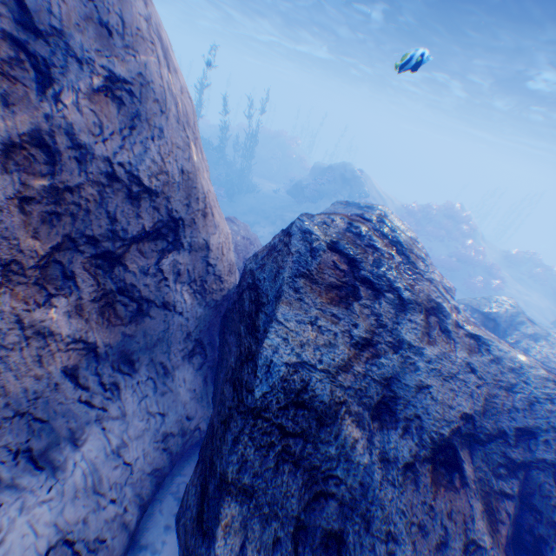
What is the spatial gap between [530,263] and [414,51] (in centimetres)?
2730

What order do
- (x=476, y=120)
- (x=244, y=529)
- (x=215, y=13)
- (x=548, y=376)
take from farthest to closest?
(x=476, y=120) > (x=215, y=13) > (x=548, y=376) > (x=244, y=529)

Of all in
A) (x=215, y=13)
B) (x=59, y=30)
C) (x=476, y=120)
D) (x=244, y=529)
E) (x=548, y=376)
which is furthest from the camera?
(x=476, y=120)

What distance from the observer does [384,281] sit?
4195 mm

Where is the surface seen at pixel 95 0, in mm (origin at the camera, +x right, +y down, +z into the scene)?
(-2098, -3184, 3189)

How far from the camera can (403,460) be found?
129 inches

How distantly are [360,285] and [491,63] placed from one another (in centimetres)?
2138

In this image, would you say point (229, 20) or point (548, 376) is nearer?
point (548, 376)

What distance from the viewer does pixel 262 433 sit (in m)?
2.81

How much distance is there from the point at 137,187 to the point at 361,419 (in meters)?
4.04

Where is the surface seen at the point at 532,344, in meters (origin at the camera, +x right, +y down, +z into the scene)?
(8.15, 2.13, 8.91)

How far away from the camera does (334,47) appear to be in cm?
2520

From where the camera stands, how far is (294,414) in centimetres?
292

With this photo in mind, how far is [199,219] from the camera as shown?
4.55 m

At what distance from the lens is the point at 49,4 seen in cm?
292

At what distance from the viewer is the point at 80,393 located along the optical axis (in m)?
3.50

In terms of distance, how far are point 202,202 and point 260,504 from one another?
4021 millimetres

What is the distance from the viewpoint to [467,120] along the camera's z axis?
34.9 metres

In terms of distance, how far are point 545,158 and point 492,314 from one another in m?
49.4

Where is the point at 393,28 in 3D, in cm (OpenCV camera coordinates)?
(694, -1505, 1675)

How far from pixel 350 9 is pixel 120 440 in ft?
75.0

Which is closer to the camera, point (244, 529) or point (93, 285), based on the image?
point (244, 529)
